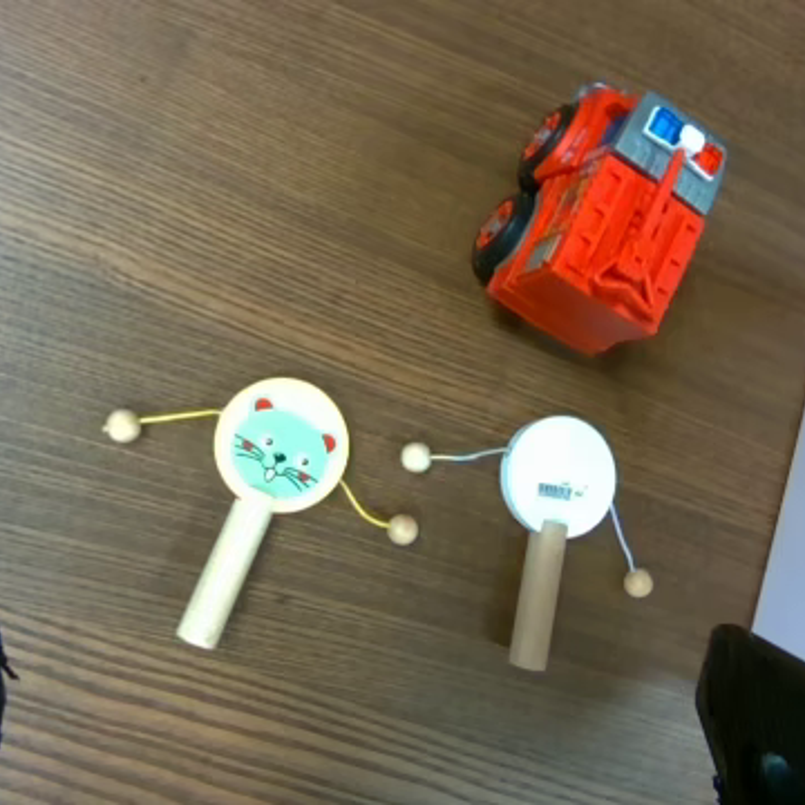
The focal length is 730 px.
I'm trying to aim at the toy truck — tell me the sideways and up/down shift.
=> Right: 0.08 m and up: 0.02 m.
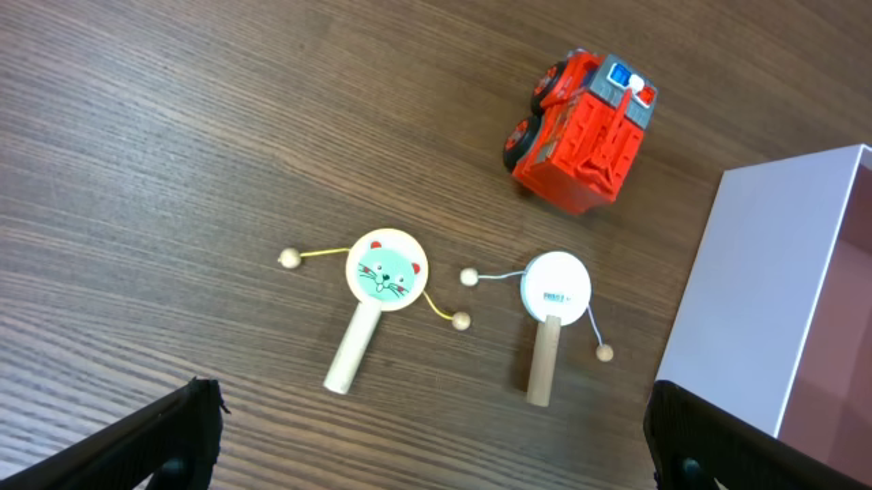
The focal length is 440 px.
I'm trying to aim at the toy truck — tell me the sideways and up/down shift.
=> Right: 0.07 m and up: 0.02 m.
